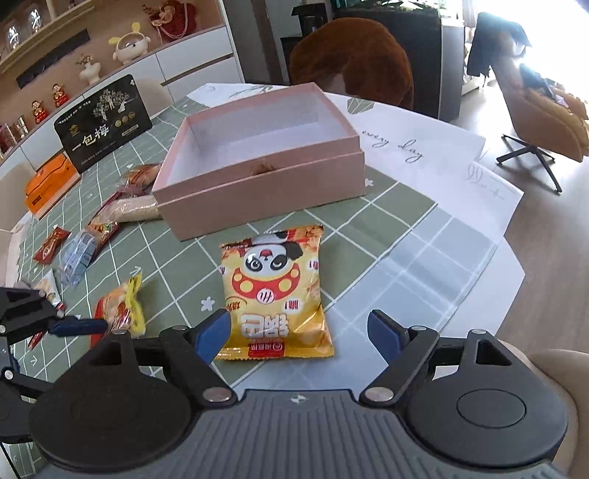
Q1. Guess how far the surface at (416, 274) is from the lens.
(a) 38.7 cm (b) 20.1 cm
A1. b

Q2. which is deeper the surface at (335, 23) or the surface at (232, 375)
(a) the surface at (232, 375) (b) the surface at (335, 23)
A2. b

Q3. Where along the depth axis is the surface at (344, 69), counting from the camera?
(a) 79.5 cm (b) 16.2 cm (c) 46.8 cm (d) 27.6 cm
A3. a

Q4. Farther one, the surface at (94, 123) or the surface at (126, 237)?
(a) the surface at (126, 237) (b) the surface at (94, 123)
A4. b

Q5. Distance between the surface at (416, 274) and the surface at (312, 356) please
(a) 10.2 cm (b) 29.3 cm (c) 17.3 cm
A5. a

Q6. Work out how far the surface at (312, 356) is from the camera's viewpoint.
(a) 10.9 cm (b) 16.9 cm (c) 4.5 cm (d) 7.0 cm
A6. b

